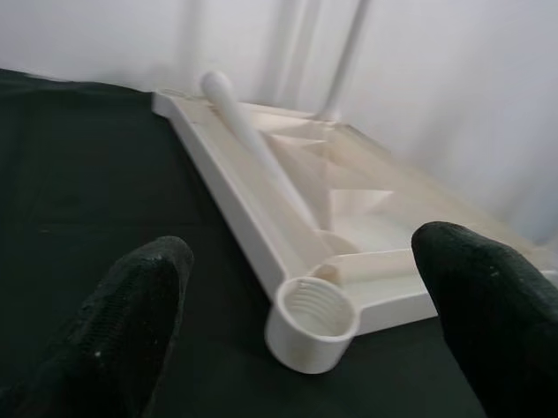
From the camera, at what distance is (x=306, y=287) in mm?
252

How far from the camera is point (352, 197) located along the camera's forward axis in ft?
1.381

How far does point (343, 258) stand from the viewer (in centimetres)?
28.9

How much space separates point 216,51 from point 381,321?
551 mm

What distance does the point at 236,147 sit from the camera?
1.441 feet

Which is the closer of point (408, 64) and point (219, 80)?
point (219, 80)

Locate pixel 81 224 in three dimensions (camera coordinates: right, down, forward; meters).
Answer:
(-0.162, 0.013, 0.295)

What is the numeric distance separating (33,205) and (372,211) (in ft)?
1.141

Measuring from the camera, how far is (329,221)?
0.350 m

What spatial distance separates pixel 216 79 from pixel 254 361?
416mm

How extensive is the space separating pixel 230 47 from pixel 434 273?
649mm

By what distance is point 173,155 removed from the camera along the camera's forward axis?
1.455 feet

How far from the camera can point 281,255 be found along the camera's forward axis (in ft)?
0.970

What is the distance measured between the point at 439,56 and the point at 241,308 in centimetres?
76.7

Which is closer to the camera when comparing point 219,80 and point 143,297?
point 143,297

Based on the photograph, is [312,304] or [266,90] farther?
[266,90]

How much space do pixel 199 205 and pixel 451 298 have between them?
0.311 meters

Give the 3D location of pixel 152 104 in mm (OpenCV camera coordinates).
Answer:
(-194, -161, 551)

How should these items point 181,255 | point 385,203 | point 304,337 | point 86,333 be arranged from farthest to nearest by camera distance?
1. point 385,203
2. point 304,337
3. point 181,255
4. point 86,333

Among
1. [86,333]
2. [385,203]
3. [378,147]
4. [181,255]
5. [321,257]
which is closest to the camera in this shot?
[86,333]

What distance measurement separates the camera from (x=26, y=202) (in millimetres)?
298

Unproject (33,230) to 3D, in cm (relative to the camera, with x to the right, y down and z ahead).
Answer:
(-18.7, 1.7, 27.3)

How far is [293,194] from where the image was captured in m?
0.358
